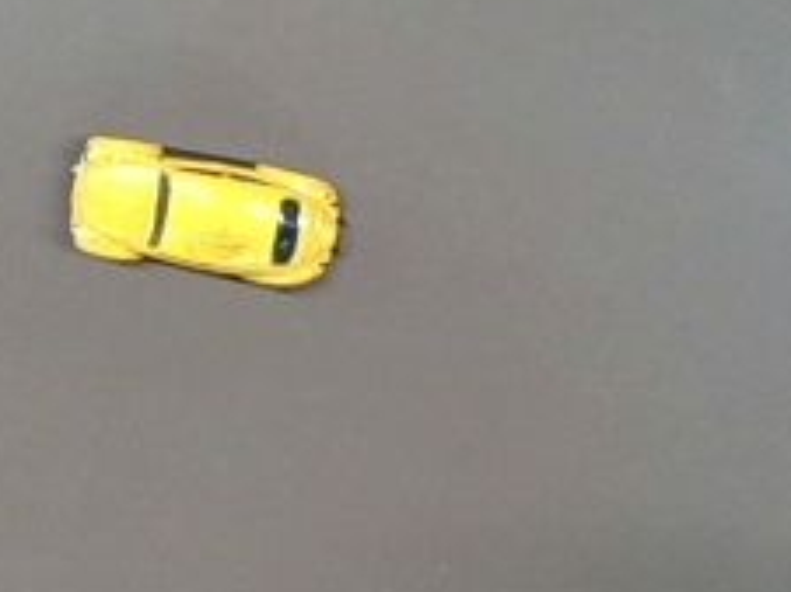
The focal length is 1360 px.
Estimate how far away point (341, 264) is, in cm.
56.0
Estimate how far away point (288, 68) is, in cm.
54.9
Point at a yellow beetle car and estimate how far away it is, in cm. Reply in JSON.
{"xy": [201, 211], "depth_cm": 52.5}
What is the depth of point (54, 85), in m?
0.556
